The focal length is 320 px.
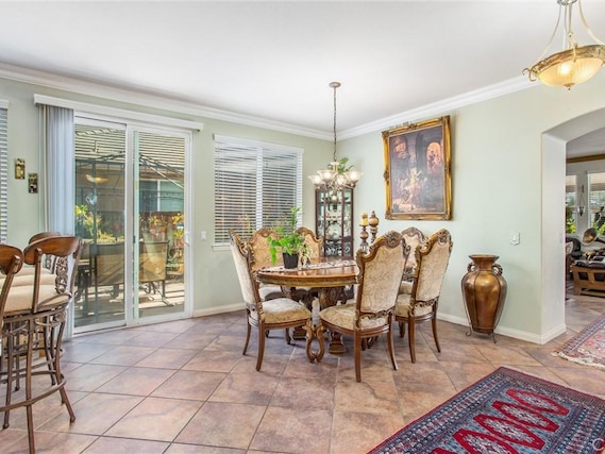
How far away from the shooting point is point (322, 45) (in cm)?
276

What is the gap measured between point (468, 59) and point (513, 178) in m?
1.40

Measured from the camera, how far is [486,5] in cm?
220

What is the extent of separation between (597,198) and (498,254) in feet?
20.0

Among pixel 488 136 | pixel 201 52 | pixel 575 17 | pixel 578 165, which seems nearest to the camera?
pixel 575 17

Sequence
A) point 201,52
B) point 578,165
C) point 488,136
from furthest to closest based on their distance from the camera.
point 578,165, point 488,136, point 201,52

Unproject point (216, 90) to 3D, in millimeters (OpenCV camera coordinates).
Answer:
(-1017, -1616, 3859)

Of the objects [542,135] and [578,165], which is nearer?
[542,135]

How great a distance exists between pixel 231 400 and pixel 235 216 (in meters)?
2.87

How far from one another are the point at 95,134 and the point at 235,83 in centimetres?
176

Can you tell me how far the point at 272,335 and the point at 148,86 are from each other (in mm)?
3211

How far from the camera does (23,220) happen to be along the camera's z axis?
3.36 meters

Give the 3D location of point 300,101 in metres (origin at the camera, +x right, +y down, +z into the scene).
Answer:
(-0.02, -1.61, 4.14)

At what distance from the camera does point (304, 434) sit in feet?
6.40

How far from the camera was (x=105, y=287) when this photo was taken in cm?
394

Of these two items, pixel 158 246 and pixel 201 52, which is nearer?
pixel 201 52

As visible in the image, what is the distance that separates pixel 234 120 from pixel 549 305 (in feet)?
15.0

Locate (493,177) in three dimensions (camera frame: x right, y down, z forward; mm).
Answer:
(2235, -584, 3665)

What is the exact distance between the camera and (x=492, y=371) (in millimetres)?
2688

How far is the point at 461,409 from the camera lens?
214 centimetres

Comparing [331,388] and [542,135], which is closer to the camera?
[331,388]

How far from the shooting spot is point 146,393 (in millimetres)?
2462

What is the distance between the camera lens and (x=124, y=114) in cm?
391
